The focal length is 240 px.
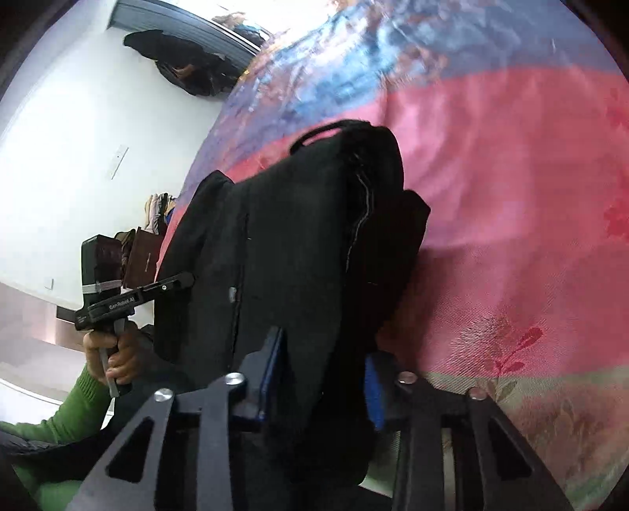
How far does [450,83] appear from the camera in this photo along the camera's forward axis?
0.596 ft

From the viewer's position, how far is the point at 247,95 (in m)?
0.717

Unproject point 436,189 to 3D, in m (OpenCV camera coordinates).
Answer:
(0.100, -0.067, 0.178)

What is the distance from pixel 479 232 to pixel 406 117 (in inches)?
6.14

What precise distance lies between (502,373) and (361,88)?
1.242ft

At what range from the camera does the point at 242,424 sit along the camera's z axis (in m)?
0.065

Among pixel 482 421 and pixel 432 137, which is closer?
pixel 482 421

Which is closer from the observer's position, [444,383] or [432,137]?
[444,383]

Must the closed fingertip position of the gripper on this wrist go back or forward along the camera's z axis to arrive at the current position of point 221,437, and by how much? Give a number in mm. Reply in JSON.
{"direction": "back", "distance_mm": 78}

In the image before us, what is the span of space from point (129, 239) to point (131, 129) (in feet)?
3.982

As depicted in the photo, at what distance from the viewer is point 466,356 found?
0.431 feet

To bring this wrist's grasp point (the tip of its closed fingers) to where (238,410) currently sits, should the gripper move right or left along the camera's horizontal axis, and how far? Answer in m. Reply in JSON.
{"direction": "left", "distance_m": 0.027}

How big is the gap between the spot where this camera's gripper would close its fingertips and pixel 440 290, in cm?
9.3

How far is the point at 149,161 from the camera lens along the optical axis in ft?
5.775

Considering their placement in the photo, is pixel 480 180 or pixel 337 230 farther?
pixel 480 180

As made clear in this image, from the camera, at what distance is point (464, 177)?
16.2cm

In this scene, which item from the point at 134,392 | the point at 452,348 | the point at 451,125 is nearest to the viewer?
the point at 452,348

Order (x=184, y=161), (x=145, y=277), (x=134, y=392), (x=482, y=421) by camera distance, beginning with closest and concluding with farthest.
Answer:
(x=482, y=421) < (x=134, y=392) < (x=145, y=277) < (x=184, y=161)

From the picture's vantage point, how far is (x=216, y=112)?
2.237 m

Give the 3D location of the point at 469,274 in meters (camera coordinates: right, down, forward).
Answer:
(0.106, 0.003, 0.145)

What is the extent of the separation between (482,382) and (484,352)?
20 millimetres

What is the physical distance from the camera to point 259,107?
0.545 m

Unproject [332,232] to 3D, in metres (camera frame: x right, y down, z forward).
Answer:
(0.007, -0.017, 0.113)

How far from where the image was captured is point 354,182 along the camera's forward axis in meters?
0.114

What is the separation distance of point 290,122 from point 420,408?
0.455 metres

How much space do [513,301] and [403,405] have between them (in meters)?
0.115

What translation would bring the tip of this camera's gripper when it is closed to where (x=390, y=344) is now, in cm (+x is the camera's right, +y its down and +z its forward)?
(5.3, 1.9, 4.0)
